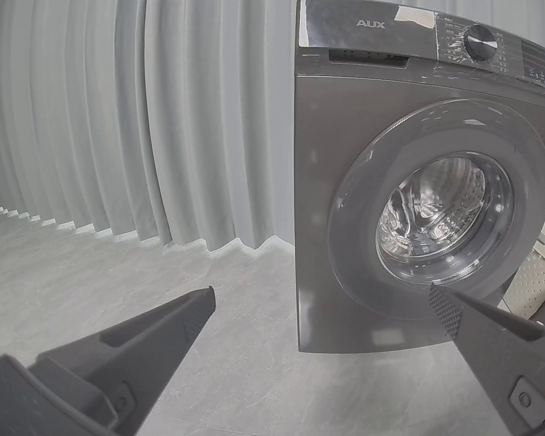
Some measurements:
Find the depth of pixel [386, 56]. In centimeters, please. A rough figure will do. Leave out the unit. 25
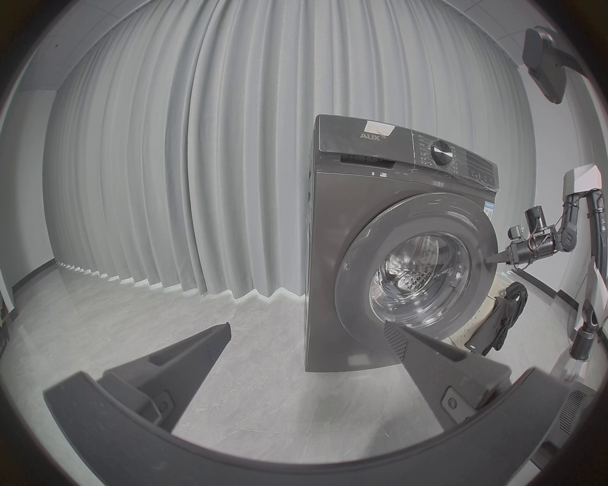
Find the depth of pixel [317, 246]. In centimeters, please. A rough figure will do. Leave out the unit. 38
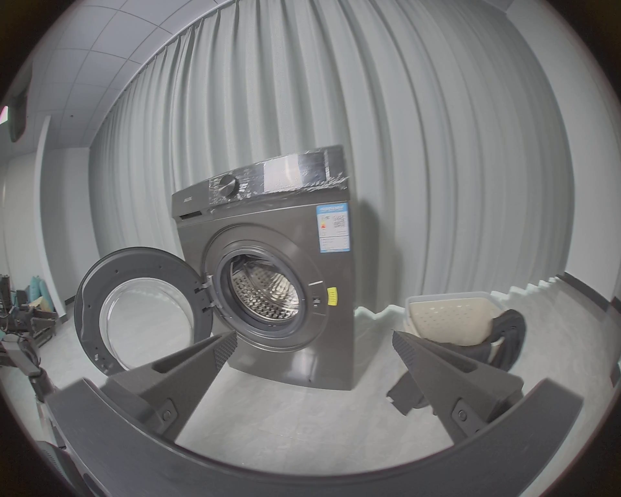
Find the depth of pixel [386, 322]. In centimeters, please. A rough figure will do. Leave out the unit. 93
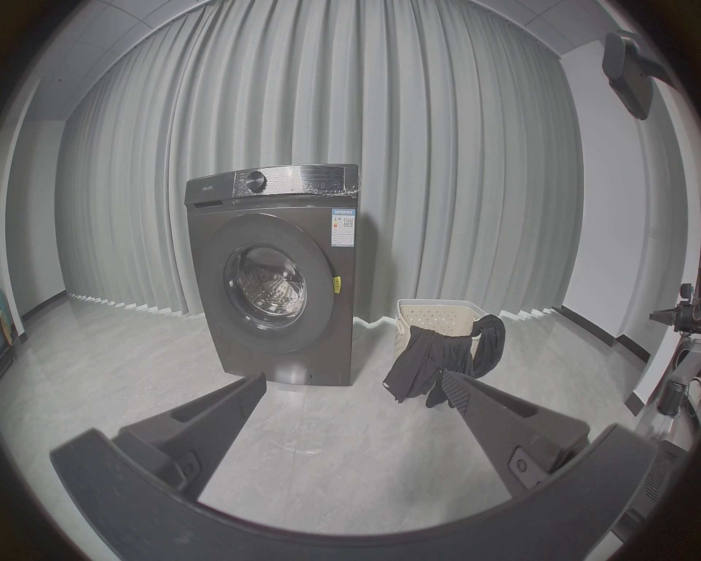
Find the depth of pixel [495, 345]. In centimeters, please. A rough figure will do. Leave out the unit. 56
